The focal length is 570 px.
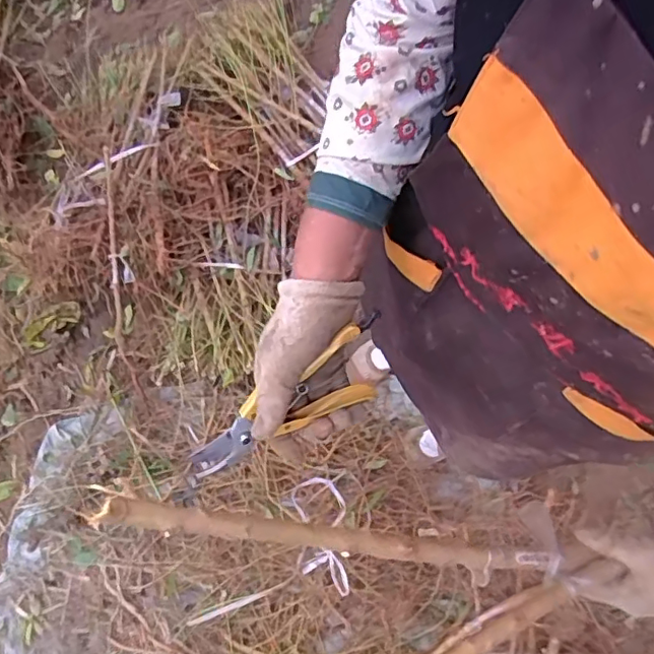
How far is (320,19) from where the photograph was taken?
1.715m

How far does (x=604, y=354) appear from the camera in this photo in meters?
0.301

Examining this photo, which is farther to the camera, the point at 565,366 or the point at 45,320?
the point at 45,320

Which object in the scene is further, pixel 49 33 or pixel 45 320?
pixel 49 33

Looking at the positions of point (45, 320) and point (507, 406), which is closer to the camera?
point (507, 406)

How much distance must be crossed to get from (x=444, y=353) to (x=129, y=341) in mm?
1070

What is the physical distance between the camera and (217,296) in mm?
1390

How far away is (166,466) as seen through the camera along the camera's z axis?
4.568 feet

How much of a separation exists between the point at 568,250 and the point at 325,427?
0.847 ft

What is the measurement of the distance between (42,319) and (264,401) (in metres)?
1.277

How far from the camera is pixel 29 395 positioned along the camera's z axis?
1483 mm

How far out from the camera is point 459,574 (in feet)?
4.322

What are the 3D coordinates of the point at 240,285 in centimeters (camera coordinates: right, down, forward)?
(-21.0, -9.9, 137.6)

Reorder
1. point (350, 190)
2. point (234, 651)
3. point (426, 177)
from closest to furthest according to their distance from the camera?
point (426, 177), point (350, 190), point (234, 651)

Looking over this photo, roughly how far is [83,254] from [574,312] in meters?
1.264

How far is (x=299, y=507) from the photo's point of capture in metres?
1.321

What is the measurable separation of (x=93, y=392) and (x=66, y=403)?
81 mm

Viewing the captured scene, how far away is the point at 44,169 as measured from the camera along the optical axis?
160.7cm

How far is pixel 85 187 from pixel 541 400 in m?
1.357

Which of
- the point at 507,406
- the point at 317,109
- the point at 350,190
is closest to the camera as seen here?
the point at 350,190

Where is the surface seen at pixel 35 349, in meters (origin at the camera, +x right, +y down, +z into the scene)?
(-0.762, 0.060, 1.486)

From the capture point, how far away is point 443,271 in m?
0.476

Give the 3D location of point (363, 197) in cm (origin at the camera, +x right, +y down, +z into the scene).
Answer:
(2.7, -9.6, 42.1)
